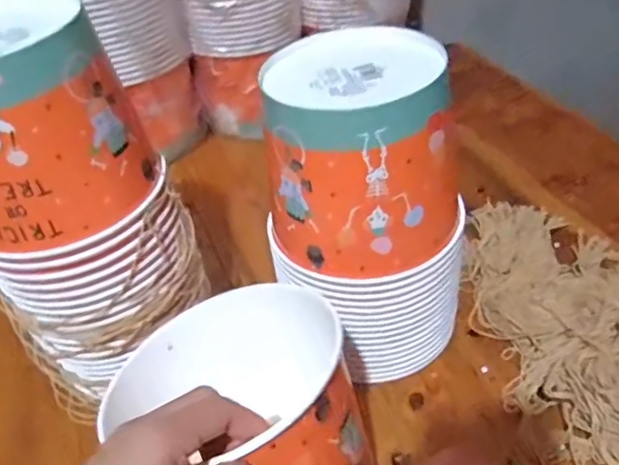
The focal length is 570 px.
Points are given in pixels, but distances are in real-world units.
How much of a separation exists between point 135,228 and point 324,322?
173 millimetres

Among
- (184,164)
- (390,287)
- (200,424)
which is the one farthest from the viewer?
(184,164)

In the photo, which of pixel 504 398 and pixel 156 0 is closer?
pixel 504 398

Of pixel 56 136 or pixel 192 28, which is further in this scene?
pixel 192 28

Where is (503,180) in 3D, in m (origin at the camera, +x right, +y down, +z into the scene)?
(0.250, -0.065, 0.743)

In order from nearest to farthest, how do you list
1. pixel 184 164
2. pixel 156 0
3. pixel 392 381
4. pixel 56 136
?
1. pixel 56 136
2. pixel 392 381
3. pixel 156 0
4. pixel 184 164

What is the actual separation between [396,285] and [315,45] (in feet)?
0.650

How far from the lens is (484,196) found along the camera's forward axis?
692 mm

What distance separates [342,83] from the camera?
0.414 metres

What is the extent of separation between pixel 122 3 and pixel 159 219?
1.170 ft

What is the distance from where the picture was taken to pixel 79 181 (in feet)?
1.313

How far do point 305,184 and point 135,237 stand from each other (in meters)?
0.143

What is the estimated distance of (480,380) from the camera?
1.668ft

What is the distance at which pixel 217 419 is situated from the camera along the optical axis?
0.290 m

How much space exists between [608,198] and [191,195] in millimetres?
526

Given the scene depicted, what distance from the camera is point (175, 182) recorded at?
0.802 m

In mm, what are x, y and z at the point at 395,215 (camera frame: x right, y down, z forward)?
(60, -11, 405)

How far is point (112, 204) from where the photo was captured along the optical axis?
1.386 feet

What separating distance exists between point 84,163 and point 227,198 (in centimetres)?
35.8

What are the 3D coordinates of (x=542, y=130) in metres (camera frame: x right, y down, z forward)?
(0.322, -0.139, 0.800)

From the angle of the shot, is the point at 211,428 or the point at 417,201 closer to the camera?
the point at 211,428

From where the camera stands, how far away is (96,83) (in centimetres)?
39.7

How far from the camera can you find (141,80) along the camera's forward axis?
0.743 meters
